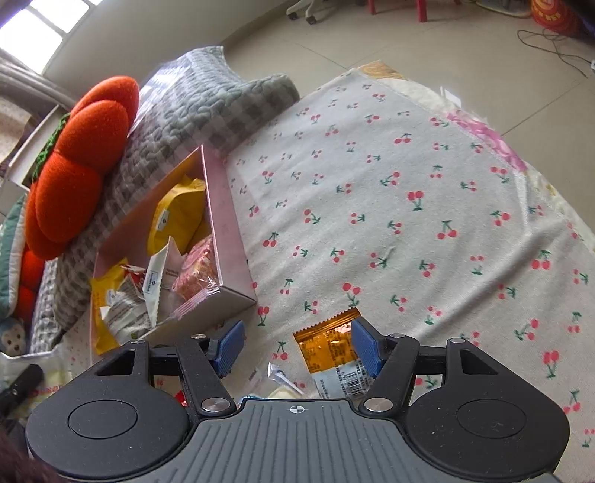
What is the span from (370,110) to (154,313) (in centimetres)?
28.3

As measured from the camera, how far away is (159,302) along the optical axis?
0.681 ft

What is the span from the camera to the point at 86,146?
289 millimetres

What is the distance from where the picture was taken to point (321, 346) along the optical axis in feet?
0.566

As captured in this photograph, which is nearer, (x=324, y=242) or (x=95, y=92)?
(x=324, y=242)

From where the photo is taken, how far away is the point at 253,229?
263mm

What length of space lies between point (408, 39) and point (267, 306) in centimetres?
110.5

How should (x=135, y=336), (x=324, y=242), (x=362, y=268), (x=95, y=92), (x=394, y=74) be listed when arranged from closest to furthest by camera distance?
(x=362, y=268) < (x=324, y=242) < (x=135, y=336) < (x=394, y=74) < (x=95, y=92)

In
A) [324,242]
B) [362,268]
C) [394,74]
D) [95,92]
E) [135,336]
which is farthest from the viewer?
[95,92]

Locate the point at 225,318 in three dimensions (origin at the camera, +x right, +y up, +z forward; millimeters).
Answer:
(-64, -55, 236)

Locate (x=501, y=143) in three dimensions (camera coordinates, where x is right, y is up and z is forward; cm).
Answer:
(17.2, 9.5, 17.4)

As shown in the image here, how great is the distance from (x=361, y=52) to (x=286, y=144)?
2.965 feet

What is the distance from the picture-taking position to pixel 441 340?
15.1 centimetres

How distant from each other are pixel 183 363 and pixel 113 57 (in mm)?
2209

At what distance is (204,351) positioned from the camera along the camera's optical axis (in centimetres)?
9.1

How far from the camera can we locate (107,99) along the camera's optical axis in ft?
1.026

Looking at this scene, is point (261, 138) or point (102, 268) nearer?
point (261, 138)

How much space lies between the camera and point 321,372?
167 mm

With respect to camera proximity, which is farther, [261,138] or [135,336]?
[261,138]

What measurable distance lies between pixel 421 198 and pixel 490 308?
0.097m

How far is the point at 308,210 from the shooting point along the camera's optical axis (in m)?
0.241

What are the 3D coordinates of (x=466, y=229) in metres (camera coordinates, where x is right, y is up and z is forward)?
(0.118, 0.019, 0.168)

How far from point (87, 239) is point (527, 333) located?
559 millimetres
